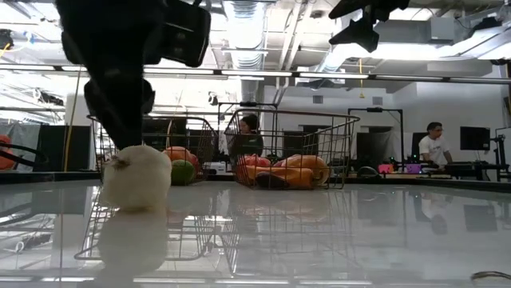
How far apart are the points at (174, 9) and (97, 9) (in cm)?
8.4
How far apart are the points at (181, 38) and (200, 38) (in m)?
0.017
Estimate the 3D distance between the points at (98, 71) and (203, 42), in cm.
10.4
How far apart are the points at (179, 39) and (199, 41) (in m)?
0.018
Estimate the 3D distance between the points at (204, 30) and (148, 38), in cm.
6.9
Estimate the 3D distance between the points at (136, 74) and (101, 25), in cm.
3.5
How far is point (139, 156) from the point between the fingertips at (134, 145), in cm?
2.8
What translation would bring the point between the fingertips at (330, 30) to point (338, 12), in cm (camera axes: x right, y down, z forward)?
0.3, -1.4, -3.4
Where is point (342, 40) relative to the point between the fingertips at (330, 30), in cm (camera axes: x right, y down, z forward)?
2.9, 1.0, 2.0
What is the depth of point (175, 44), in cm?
24.1
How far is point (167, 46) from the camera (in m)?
0.243
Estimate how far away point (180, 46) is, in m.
0.243
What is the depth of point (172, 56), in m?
0.256
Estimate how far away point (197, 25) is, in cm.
22.8
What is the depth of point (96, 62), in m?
0.160
